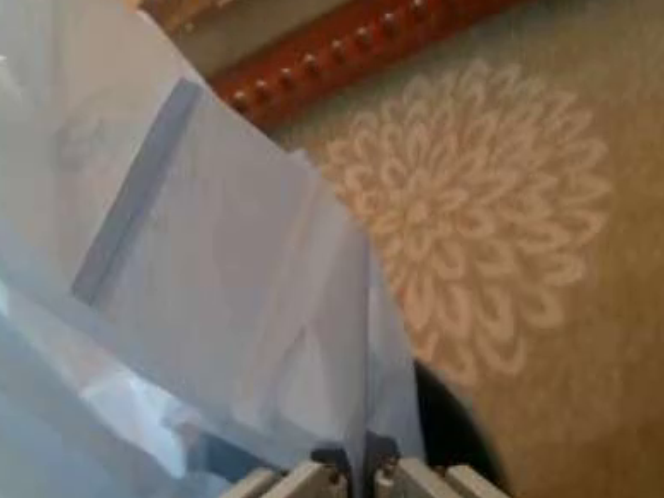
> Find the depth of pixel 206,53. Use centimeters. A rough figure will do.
~80 centimetres
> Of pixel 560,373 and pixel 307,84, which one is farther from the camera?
pixel 307,84
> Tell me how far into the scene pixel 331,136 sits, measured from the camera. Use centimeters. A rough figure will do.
~90 centimetres
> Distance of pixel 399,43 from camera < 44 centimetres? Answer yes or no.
no
